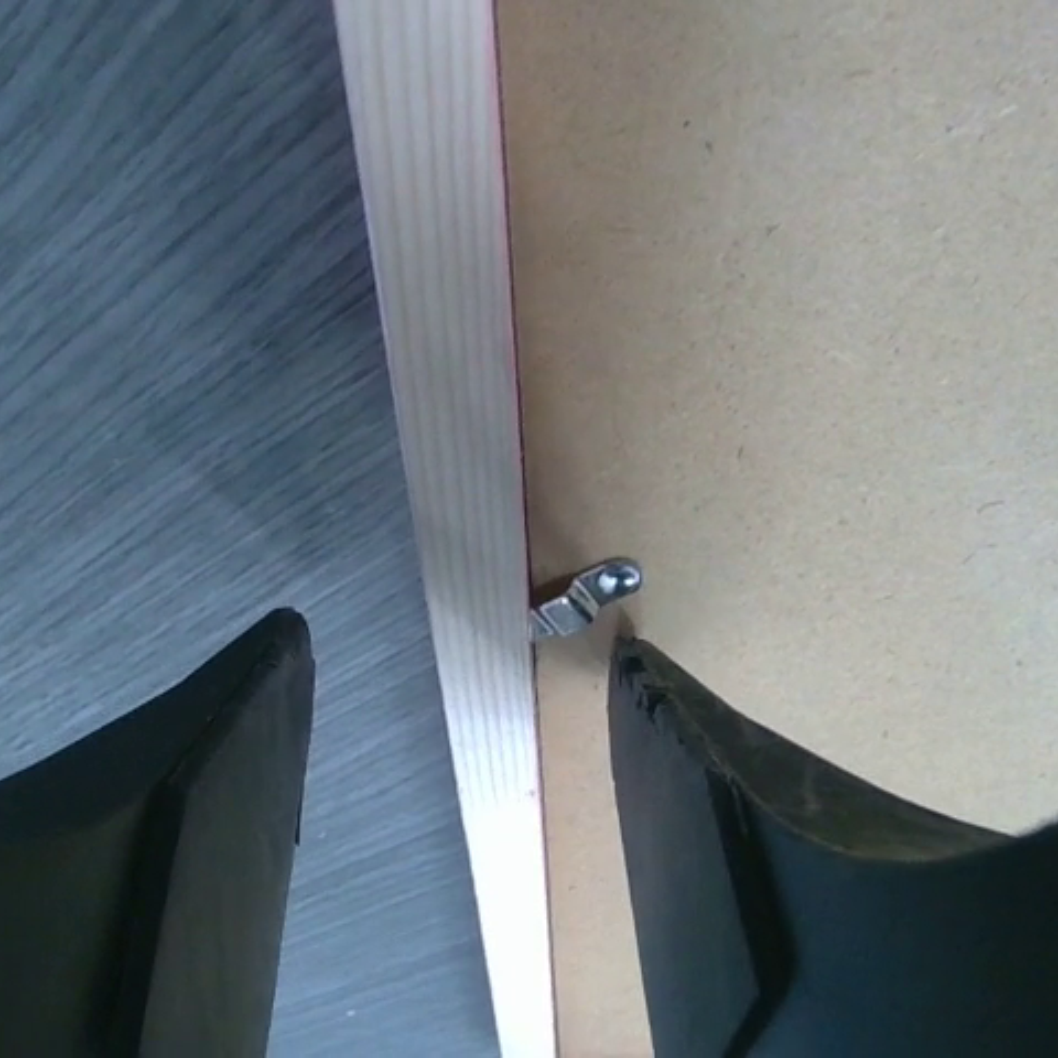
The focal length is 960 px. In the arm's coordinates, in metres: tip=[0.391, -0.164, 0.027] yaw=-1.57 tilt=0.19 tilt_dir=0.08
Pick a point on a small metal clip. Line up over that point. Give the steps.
Small metal clip: at (607, 583)
Spot straight below the gripper: (460, 631)
Error right in the image: about 0.023 m
Error up in the image: about 0.006 m
Image right, in the arm's axes = (cos(yaw), sin(yaw)) = (cos(-1.57), sin(-1.57)) = (0.001, -1.000)
Image up, in the arm's axes = (-sin(yaw), cos(yaw)) = (1.000, 0.001)
Move = error right * image right + error up * image up = 0.023 * (0.001, -1.000) + 0.006 * (1.000, 0.001) = (0.006, -0.023) m
Goal = tip + move = (0.391, -0.164) + (0.006, -0.023) = (0.397, -0.187) m
Distance to move = sqrt(0.006^2 + (-0.023)^2) = 0.024 m
Lined up before moving (within 0.02 m)? 0.024 >= 0.02, so no
